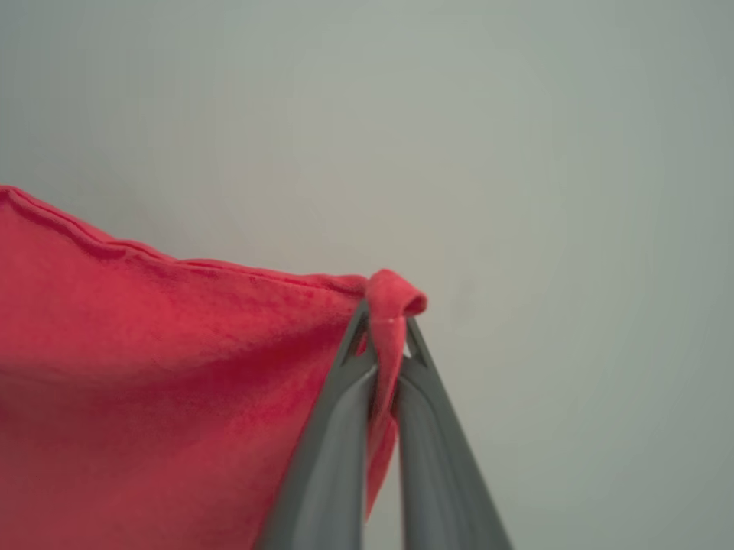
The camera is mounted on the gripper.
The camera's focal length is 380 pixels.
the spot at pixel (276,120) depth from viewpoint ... 36 centimetres
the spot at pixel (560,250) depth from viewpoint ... 33 centimetres
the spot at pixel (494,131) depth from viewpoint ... 33 centimetres
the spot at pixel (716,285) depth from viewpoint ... 30 centimetres
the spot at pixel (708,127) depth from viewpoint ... 30 centimetres
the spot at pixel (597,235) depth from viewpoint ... 32 centimetres
